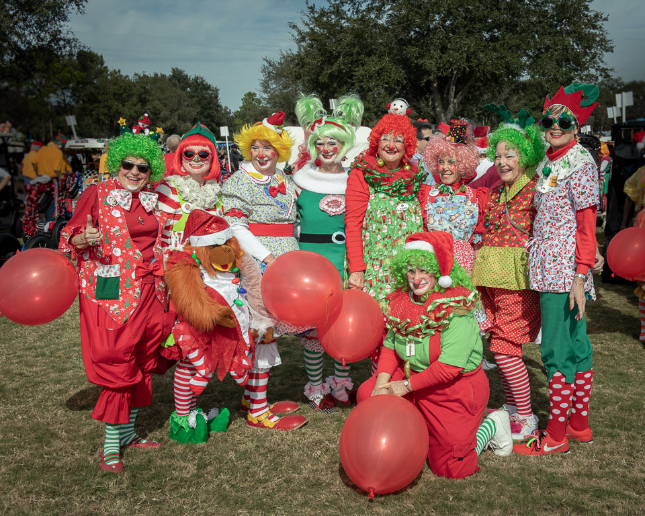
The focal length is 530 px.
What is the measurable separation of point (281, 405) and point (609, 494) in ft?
7.97

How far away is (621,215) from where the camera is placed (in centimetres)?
803

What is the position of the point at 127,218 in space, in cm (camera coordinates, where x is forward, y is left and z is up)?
(326, 121, 24)

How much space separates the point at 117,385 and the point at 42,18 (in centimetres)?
2387

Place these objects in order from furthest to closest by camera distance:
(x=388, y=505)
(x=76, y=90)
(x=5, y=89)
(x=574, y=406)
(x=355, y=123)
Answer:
(x=76, y=90) > (x=5, y=89) > (x=355, y=123) > (x=574, y=406) > (x=388, y=505)

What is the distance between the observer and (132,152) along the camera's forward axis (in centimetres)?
331

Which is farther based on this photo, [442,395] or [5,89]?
[5,89]

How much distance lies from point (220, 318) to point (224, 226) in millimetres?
608

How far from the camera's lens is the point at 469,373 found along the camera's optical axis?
321cm

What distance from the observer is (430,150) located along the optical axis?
400 cm

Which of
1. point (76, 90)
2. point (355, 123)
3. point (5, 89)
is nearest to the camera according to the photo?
point (355, 123)

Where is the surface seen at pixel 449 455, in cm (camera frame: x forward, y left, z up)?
(323, -78, -121)

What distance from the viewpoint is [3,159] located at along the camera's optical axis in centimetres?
1219

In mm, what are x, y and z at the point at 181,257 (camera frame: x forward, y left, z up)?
(3439, 925, 2)

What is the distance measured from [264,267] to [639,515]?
8.79 ft

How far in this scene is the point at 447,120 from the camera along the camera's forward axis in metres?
26.3

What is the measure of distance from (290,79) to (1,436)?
27.7 metres

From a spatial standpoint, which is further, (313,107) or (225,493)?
(313,107)

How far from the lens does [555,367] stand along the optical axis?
338cm

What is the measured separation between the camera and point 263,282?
328cm

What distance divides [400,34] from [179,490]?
25959 mm

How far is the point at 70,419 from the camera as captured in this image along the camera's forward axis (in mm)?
4203

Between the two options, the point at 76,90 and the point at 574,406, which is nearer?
the point at 574,406
